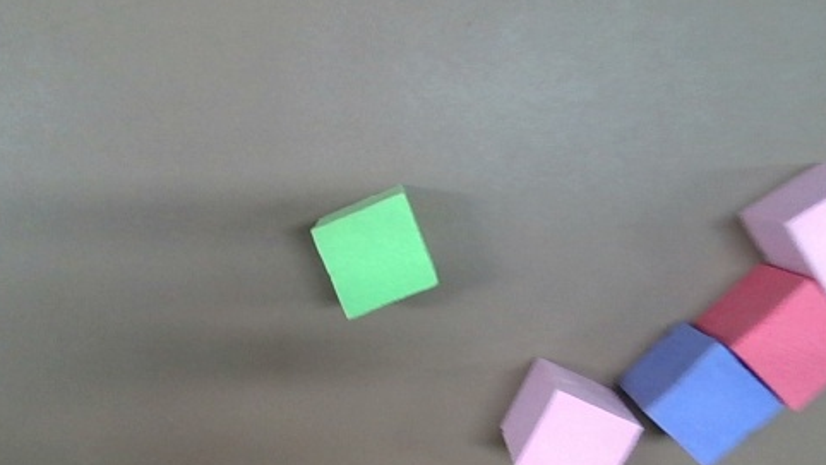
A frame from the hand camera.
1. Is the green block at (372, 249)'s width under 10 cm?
Yes
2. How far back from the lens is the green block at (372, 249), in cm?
39.8 cm
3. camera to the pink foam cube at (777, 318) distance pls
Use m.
0.394 m
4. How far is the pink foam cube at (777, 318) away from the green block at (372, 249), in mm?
245 mm
